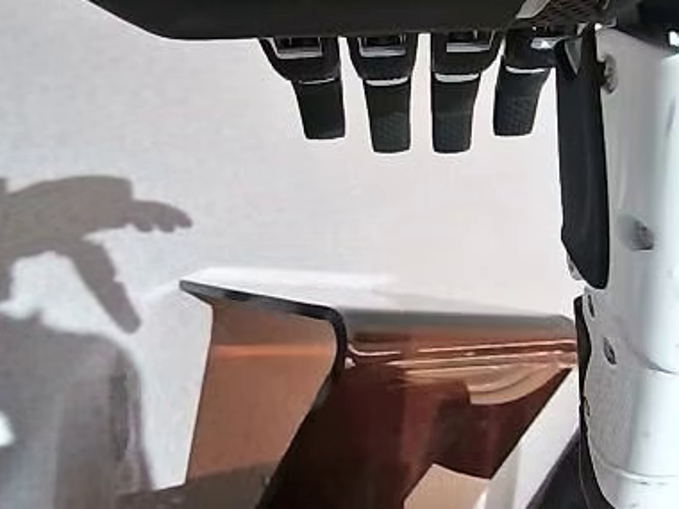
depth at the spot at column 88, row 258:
61.7 centimeters
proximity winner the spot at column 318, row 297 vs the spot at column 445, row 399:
The spot at column 445, row 399
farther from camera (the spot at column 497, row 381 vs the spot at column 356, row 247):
The spot at column 356, row 247
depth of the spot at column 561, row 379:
55.1 centimeters
